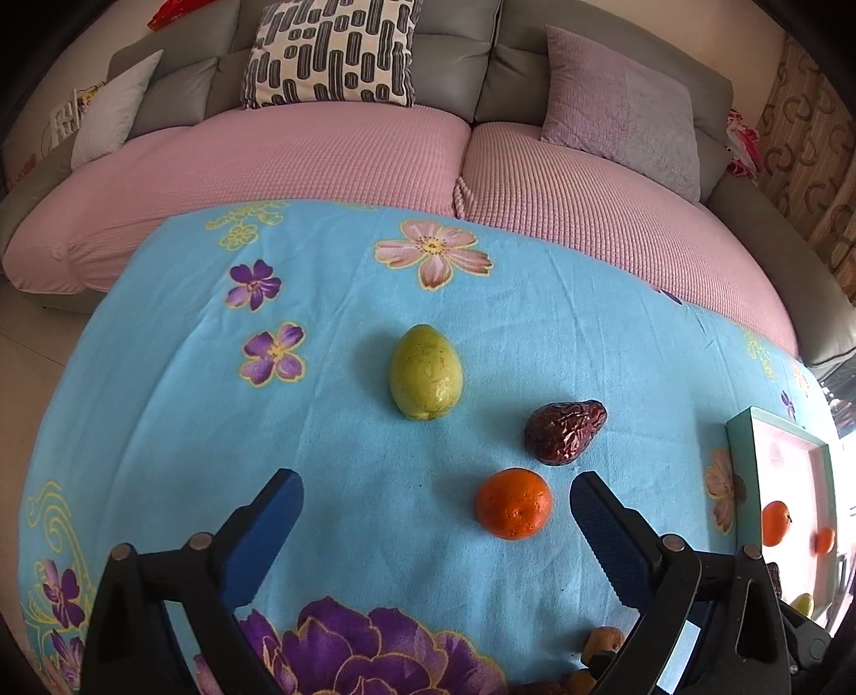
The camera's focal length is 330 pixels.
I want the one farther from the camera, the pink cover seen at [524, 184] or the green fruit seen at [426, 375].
the pink cover
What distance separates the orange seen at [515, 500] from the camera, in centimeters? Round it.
14 cm
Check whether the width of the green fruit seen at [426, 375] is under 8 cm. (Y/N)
Y
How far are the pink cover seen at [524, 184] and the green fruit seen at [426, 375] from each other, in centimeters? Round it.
34 cm
